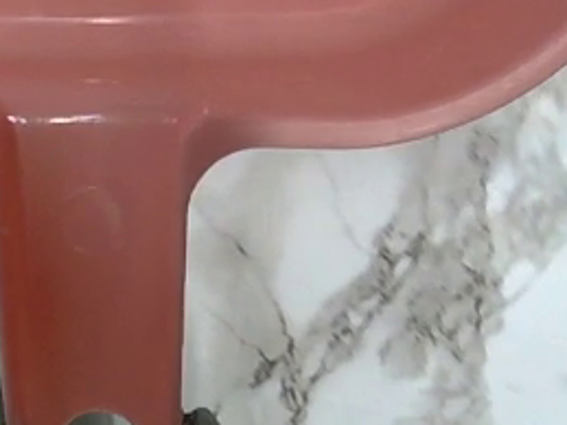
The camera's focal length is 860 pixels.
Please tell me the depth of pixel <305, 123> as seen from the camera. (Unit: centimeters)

Roughly 11.0 cm from the viewpoint.

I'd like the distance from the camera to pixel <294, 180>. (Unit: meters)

0.195 m, roughly.

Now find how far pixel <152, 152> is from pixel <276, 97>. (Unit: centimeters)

1.8 cm or so.

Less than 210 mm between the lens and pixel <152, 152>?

Yep

